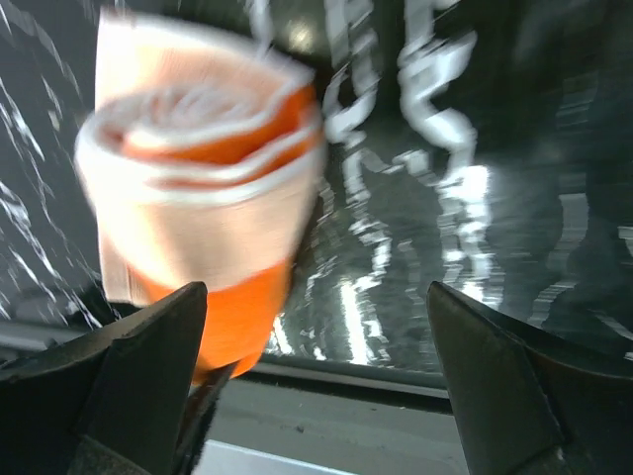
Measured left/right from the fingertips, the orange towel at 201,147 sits 1.7 inches left.
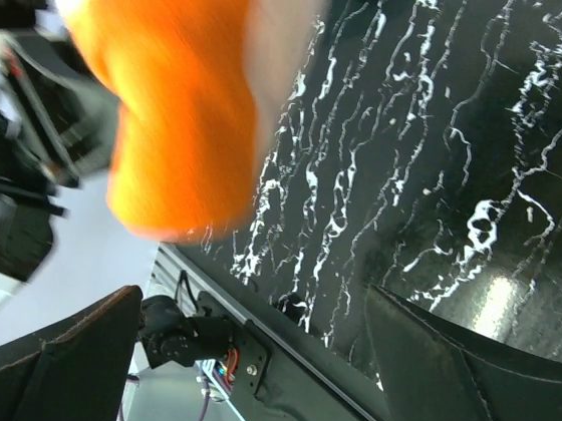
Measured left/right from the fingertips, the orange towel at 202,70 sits 0.8 inches left.
